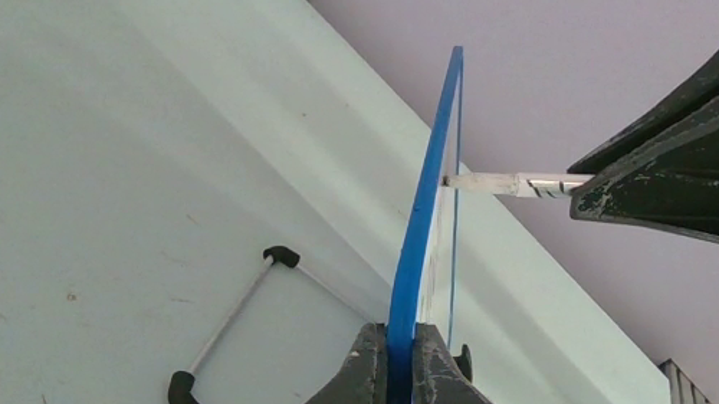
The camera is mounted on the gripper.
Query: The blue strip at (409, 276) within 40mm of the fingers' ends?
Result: yep
